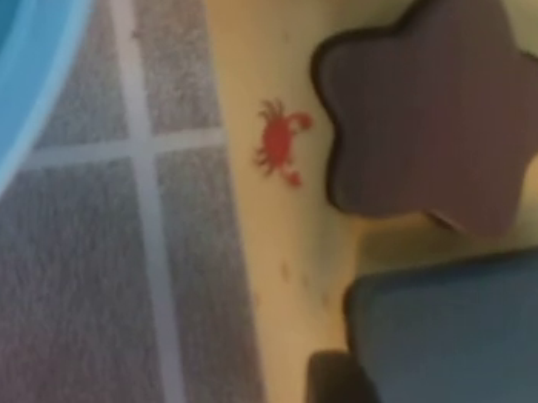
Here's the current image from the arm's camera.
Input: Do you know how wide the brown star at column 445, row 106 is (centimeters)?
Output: That'd be about 3cm.
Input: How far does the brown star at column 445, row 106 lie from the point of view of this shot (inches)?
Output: Close to 5in.
